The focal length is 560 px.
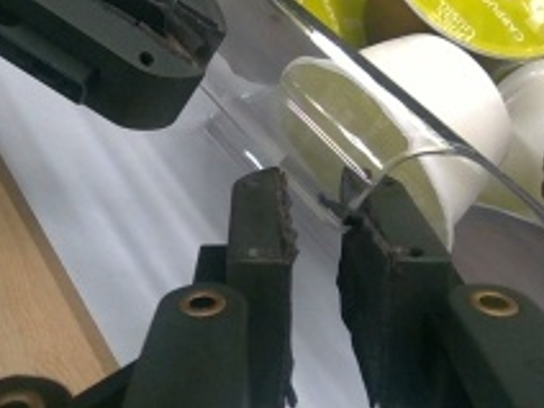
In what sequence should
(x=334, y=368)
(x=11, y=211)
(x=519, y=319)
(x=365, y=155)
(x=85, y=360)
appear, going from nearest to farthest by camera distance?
(x=519, y=319)
(x=365, y=155)
(x=334, y=368)
(x=85, y=360)
(x=11, y=211)

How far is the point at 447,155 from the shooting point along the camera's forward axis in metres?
0.083

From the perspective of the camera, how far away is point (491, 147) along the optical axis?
116mm

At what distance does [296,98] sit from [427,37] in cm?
3.9

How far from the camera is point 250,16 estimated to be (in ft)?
0.327

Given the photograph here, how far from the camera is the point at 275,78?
103 mm

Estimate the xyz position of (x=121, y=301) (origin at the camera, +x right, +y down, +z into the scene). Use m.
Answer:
(-0.048, 0.031, 0.180)

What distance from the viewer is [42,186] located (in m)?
0.204

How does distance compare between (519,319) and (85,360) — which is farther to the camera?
(85,360)

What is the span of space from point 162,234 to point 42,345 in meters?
0.057

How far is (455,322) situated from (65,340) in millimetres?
162

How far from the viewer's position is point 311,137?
0.103 meters

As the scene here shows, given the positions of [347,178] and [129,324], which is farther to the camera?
[129,324]

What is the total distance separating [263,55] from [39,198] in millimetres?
132

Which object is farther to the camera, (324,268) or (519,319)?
(324,268)

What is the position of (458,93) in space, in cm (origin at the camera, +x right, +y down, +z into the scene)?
(3.8, -2.2, 11.3)

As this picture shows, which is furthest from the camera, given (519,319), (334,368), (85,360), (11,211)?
(11,211)

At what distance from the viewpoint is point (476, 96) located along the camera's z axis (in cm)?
11.4

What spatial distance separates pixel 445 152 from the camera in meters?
0.083

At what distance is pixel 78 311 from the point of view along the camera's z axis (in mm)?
190

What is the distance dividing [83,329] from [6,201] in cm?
6.9

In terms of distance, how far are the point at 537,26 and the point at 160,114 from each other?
0.287ft

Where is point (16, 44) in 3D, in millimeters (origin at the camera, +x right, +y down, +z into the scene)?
(-49, -30, 104)
